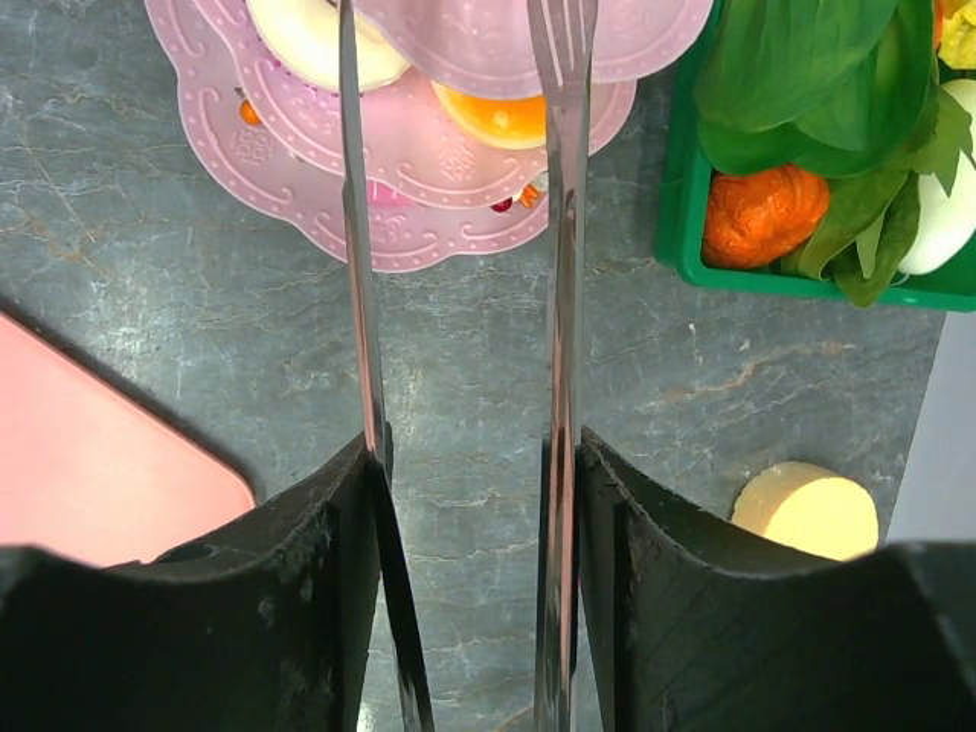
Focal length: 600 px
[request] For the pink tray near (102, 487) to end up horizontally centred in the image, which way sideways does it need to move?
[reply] Right.
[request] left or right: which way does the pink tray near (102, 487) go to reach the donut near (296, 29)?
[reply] Right.
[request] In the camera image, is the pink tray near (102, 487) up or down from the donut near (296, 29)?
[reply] Down.
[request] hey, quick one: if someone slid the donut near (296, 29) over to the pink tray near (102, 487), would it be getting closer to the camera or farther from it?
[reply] Farther.
